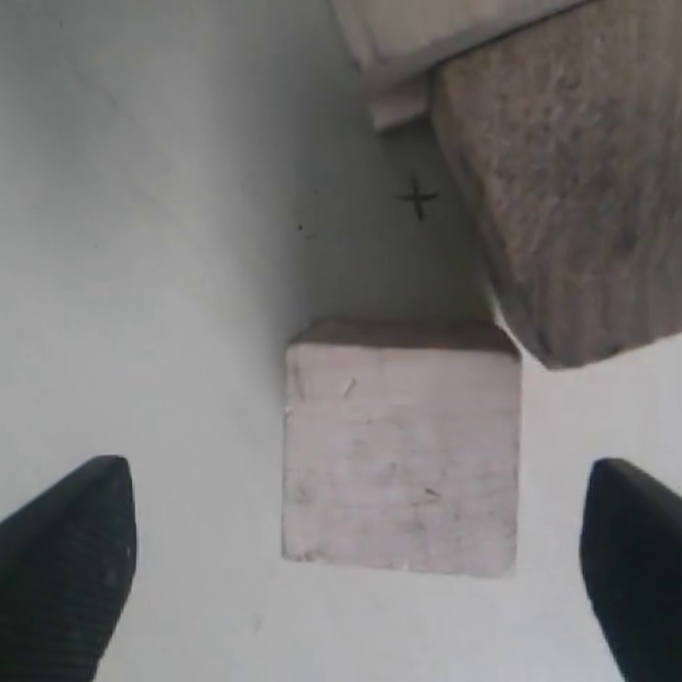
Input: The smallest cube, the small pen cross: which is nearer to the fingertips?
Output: The smallest cube
